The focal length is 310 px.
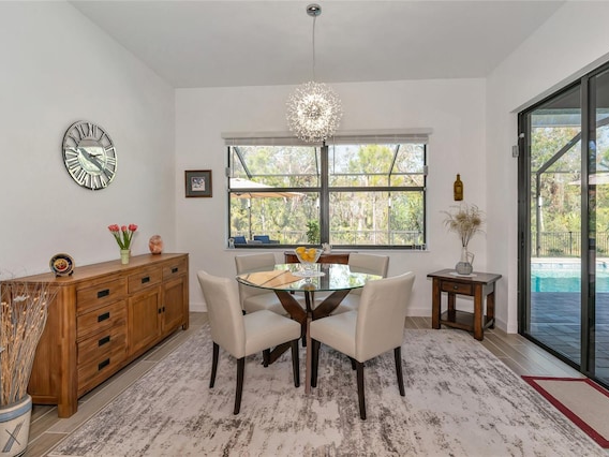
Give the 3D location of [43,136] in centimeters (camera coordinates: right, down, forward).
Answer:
(-195, -69, 241)

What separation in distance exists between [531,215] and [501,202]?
356 mm

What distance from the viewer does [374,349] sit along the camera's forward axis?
2.00 m

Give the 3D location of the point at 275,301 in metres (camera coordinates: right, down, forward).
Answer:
(-0.26, 0.66, 2.82)

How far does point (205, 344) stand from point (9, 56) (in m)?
2.70

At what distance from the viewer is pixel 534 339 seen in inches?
122

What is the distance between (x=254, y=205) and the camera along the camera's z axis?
14.4 feet

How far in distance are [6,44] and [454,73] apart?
4173mm

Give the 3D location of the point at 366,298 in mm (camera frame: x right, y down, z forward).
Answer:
(377, 427, 1890)

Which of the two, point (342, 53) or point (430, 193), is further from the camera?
point (430, 193)

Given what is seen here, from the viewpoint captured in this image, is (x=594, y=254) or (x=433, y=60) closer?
(x=594, y=254)

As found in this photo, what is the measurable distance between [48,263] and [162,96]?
2.49 metres

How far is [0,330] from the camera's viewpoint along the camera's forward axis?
1.80 m

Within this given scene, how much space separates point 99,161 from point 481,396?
12.2 ft

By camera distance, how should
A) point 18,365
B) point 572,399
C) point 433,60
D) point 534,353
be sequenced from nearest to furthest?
point 18,365
point 572,399
point 534,353
point 433,60

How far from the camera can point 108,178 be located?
3.07 m

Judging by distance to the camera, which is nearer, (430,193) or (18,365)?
(18,365)

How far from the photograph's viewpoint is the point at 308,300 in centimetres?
243

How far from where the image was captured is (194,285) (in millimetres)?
4326

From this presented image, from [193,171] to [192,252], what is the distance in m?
1.11

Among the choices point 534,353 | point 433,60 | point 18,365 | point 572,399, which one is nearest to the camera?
point 18,365

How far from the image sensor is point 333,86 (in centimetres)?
402

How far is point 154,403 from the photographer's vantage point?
2163 mm
